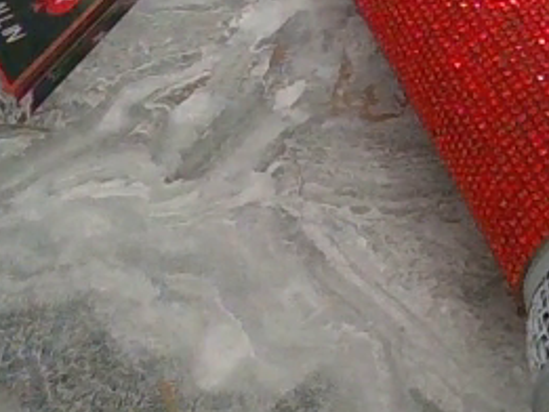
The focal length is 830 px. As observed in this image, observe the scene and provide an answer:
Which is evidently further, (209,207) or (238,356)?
(209,207)

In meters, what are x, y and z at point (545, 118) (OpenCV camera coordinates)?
(0.049, -0.016, 0.147)

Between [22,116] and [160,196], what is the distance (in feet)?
0.16

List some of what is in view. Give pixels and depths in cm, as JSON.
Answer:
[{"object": "small triangular badge", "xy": [51, 17], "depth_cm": 23.5}, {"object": "red glitter microphone", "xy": [491, 53], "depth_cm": 16.0}]

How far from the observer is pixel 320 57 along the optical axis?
0.22m

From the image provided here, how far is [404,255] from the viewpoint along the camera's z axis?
0.592 feet

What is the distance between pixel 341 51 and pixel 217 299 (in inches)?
3.19

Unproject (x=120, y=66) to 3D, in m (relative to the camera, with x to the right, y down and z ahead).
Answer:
(-0.042, -0.039, 0.231)

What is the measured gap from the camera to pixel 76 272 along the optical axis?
0.19 meters

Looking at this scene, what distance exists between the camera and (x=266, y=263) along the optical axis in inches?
7.24

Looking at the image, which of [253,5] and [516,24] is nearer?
[516,24]

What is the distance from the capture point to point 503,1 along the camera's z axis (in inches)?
6.61

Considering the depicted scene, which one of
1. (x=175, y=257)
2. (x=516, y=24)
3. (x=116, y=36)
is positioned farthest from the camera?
(x=116, y=36)

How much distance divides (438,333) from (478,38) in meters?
0.06

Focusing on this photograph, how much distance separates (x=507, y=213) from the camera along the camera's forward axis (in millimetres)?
146

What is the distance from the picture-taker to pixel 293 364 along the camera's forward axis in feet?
0.55

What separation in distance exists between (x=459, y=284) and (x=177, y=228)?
6.6 centimetres

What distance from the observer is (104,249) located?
0.19 metres
